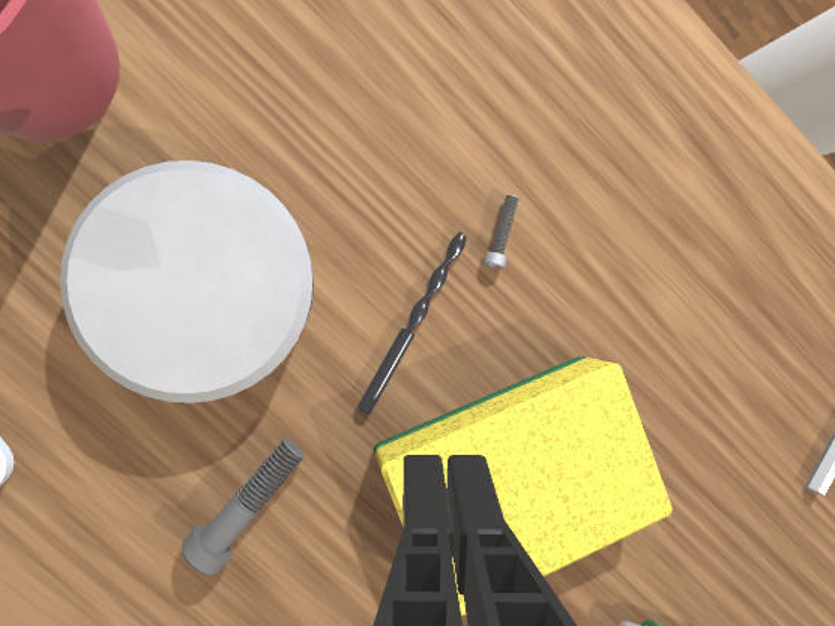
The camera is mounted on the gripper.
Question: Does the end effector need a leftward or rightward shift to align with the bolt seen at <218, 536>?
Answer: The bolt seen at <218, 536> is positioned to the gripper's left.

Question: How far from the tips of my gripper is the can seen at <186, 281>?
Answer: The can seen at <186, 281> sits 0.117 metres from the gripper's fingertips.

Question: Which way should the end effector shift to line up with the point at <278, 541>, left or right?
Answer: The point at <278, 541> lies to the gripper's left.

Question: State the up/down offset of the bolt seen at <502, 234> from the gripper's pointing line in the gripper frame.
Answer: Seen from the wrist camera, the bolt seen at <502, 234> sits off the gripper axis vertically, at 0.031 metres up.

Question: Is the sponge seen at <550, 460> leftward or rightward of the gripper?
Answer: With the gripper as reference, the sponge seen at <550, 460> sits to the right.

